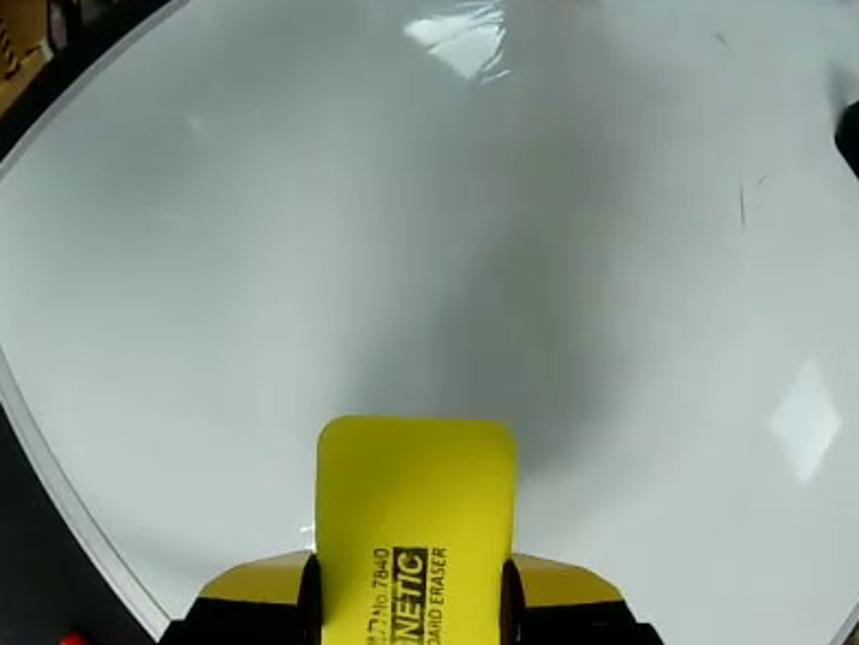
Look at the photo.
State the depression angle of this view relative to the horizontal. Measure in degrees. 80
